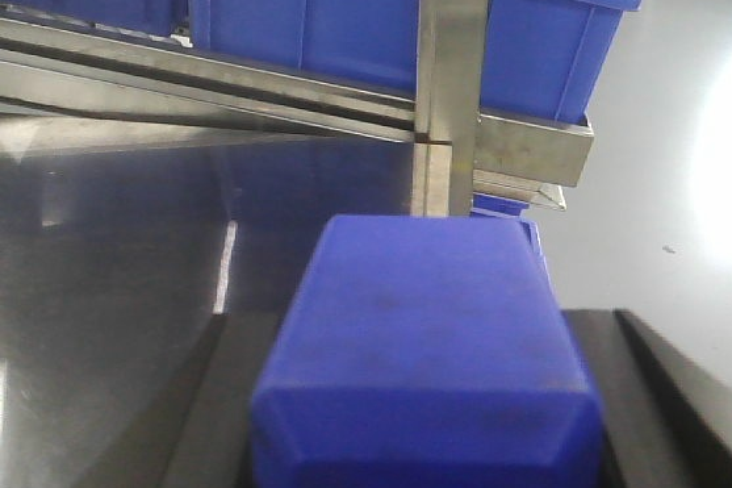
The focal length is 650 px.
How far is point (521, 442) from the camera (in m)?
0.070
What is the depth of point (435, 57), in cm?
61.4
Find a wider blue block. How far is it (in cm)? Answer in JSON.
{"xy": [425, 387], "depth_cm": 7.2}
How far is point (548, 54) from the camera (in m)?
0.676
